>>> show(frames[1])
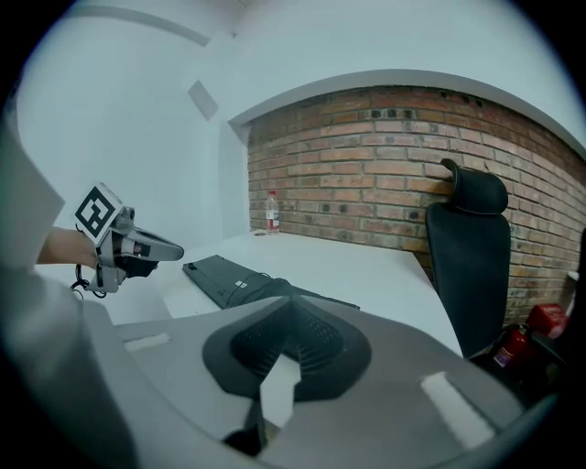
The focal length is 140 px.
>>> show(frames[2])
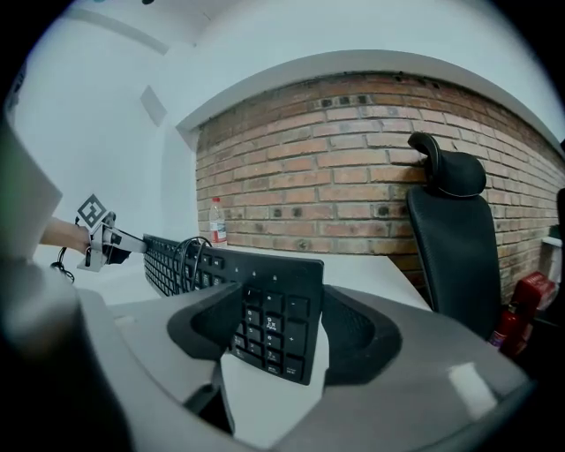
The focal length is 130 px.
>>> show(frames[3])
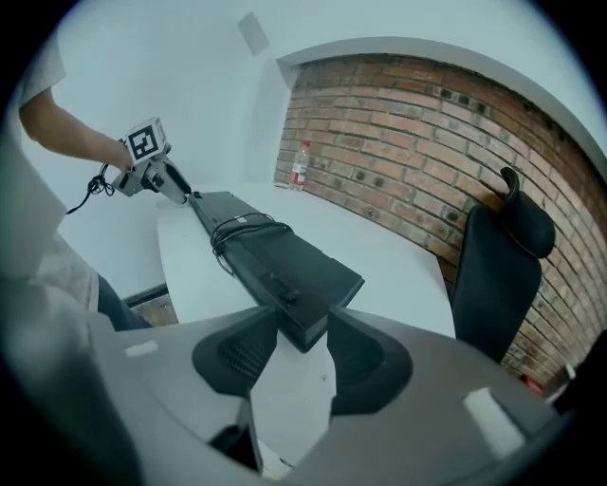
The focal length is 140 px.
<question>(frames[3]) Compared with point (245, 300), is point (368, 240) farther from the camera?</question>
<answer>yes</answer>
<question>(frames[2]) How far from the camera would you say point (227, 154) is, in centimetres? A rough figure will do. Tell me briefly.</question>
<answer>The camera sees point (227, 154) at a depth of 57 centimetres.</answer>
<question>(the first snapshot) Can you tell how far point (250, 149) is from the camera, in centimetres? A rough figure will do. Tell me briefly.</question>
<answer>Point (250, 149) sits 78 centimetres from the camera.</answer>
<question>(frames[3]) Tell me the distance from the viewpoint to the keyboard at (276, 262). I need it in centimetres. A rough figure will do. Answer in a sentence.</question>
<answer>The photo places the keyboard at (276, 262) at a depth of 16 centimetres.</answer>
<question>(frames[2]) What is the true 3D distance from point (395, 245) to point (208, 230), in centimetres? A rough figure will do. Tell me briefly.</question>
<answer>Between point (395, 245) and point (208, 230), the distance is 82 centimetres.</answer>
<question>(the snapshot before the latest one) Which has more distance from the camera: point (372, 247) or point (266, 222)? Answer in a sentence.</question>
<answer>Of point (266, 222) and point (372, 247), the more distant from the viewpoint is point (266, 222).</answer>
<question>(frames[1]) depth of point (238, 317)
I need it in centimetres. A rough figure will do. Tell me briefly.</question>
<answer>The range from the camera to point (238, 317) is 7 centimetres.</answer>
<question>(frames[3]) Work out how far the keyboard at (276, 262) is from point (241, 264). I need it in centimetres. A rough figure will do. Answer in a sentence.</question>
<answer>Taking depth into account, the keyboard at (276, 262) and point (241, 264) are 4 centimetres apart.</answer>
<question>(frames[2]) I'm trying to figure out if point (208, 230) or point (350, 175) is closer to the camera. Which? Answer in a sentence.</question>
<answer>Out of point (208, 230) and point (350, 175), closest to the camera is point (350, 175).</answer>
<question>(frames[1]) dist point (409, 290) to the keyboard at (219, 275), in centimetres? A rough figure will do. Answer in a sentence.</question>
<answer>The 3D distance between point (409, 290) and the keyboard at (219, 275) comes to 44 centimetres.</answer>
